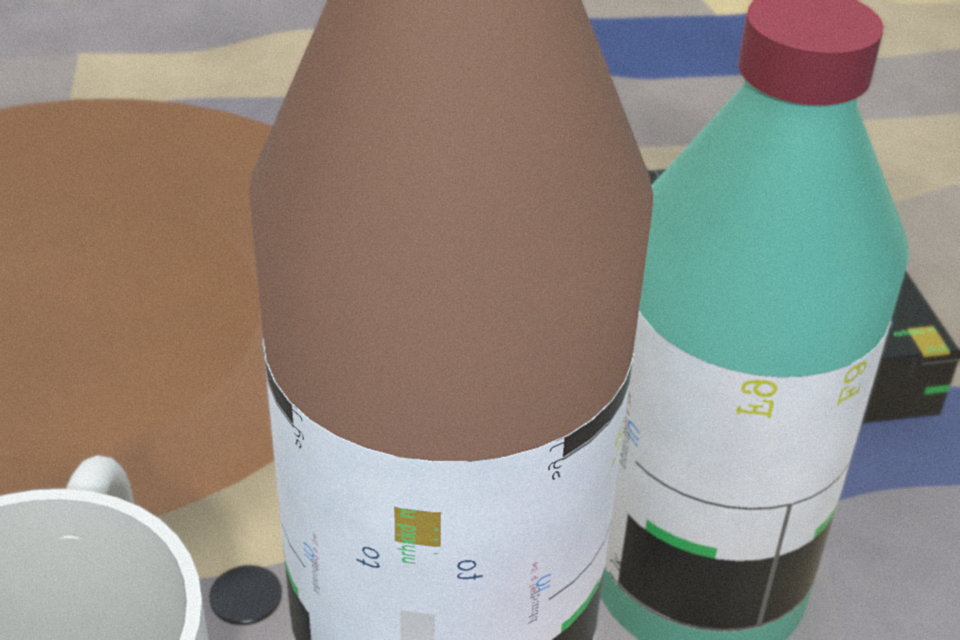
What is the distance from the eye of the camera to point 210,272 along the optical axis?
0.53 metres

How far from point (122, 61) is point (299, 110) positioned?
450 millimetres

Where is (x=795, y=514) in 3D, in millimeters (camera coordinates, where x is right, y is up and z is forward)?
(84, -52, 362)

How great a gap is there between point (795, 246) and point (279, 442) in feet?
0.41

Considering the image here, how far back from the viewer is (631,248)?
0.799ft

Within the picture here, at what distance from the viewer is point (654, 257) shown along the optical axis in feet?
1.08

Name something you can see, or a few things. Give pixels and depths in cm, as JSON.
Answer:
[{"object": "bottle", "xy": [756, 338], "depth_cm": 32.0}]

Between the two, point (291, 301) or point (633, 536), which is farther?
point (633, 536)

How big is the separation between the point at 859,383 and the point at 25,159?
37.2 cm

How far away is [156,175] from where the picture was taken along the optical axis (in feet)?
1.86

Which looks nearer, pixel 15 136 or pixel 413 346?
pixel 413 346

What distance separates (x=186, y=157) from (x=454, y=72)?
374 mm

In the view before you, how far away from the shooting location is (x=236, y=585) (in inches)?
16.31

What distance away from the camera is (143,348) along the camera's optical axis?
1.614ft

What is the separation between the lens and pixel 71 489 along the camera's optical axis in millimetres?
339

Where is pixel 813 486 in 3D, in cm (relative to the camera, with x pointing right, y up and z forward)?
(8.7, -4.4, 35.7)

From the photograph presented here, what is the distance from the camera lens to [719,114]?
32.4 centimetres

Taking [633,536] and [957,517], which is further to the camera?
[957,517]
